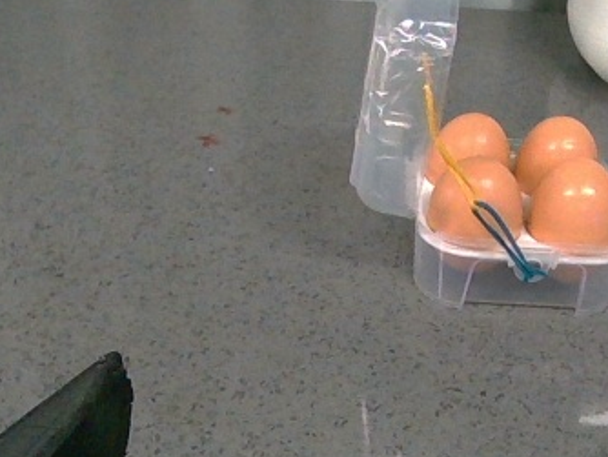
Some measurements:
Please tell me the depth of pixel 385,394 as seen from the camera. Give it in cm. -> 28cm
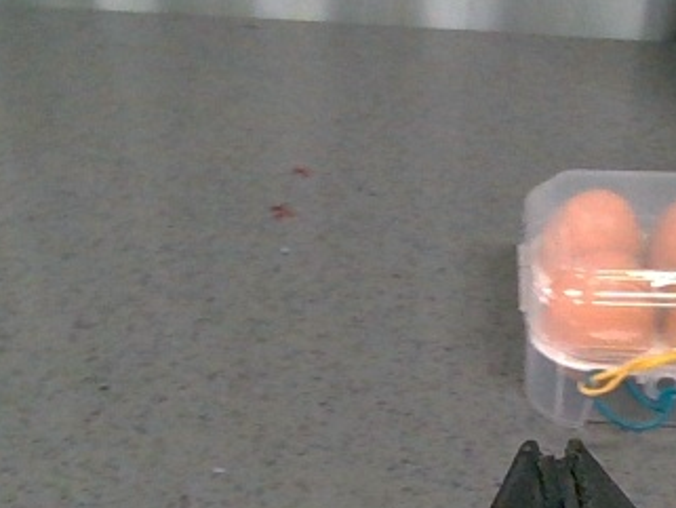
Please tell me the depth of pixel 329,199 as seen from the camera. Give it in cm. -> 47cm
